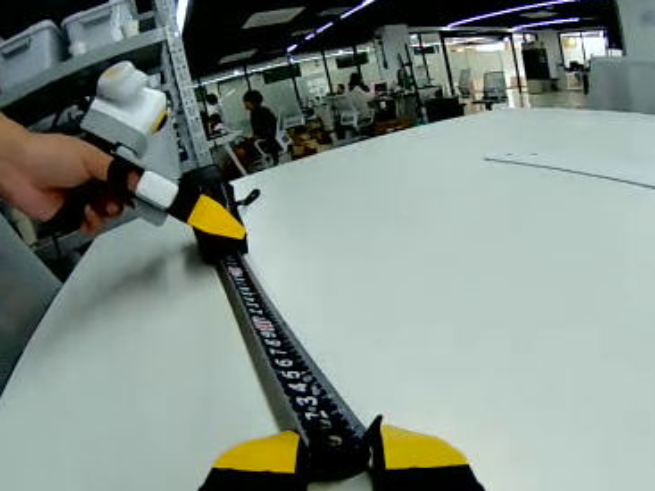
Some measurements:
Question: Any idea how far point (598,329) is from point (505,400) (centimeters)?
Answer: 6.2 centimeters

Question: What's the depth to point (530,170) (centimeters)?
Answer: 37.9 centimeters

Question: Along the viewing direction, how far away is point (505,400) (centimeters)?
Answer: 12.3 centimeters

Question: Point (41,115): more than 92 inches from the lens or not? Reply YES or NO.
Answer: NO

